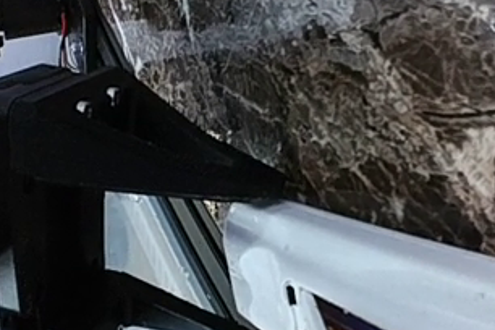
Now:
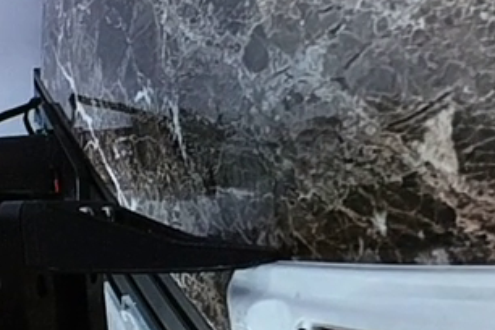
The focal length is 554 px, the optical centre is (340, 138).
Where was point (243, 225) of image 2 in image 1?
[249, 138]
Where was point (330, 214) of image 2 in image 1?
[344, 172]
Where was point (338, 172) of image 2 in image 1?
[358, 134]
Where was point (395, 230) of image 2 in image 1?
[412, 222]
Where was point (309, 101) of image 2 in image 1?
[333, 41]
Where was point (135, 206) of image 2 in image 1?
[140, 66]
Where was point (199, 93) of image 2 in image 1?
out of view
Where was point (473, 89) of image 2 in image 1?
out of view
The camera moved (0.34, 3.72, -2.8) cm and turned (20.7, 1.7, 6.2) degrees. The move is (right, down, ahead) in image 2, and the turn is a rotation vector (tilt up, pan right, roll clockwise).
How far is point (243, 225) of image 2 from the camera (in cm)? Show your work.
Match in image 1: (249, 138)
Lens distortion: small
Corrected for the turn = (249, 138) rotated by (-20.7, -1.7, -6.2) degrees = (237, 360)
Disparity in y = 360 - 225 = 135 px
Pixels from centre = 360 - 138 = 222 px
Depth = (focal length · move down - pixels from centre · move ahead) / disparity = (554 · 3.72 - 222 · (-2.8)) / 135 = (2060.88 - (-621.6)) / 135 = 2682.48 / 135 = 19.9 cm
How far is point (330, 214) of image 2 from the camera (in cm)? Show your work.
Match in image 1: (344, 172)
Lens distortion: small
Corrected for the turn = (344, 172) rotated by (-20.7, -1.7, -6.2) degrees = (343, 387)
Disparity in y = 387 - 214 = 173 px
Pixels from centre = 387 - 138 = 249 px
Depth = (focal length · move down - pixels from centre · move ahead) / disparity = (554 · 3.72 - 249 · (-2.8)) / 173 = (2060.88 - (-697.2)) / 173 = 2758.08 / 173 = 15.9 cm
